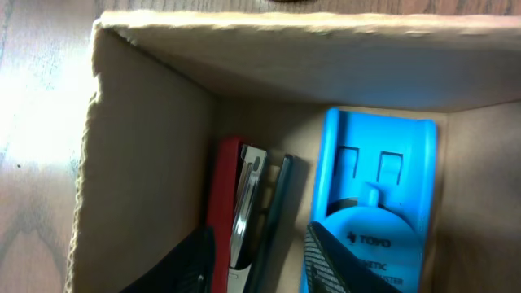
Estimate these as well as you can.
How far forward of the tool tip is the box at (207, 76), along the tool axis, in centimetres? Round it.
3 cm
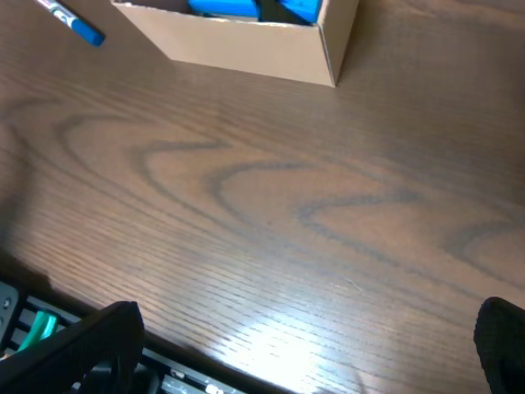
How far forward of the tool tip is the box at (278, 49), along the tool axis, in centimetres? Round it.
26 cm
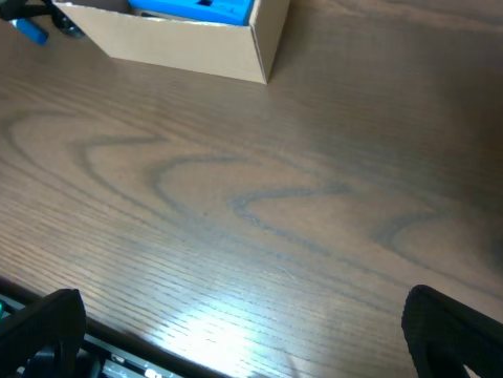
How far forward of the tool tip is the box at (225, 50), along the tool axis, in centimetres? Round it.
25 cm
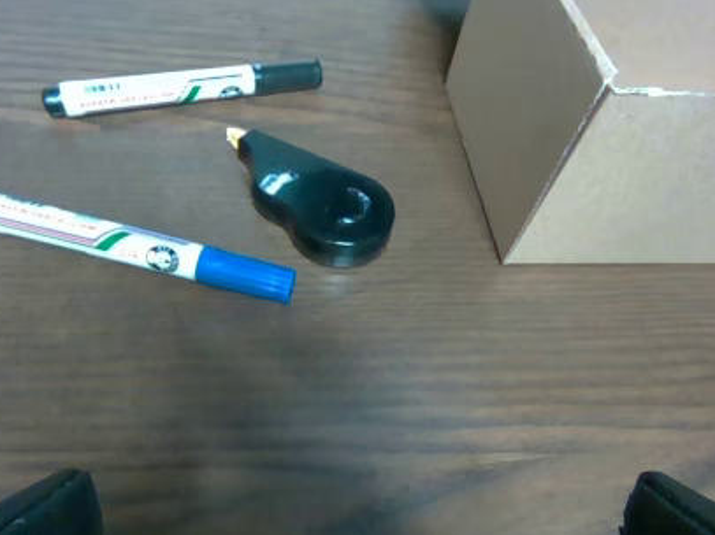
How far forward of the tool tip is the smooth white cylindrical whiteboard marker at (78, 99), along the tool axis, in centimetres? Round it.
21 cm
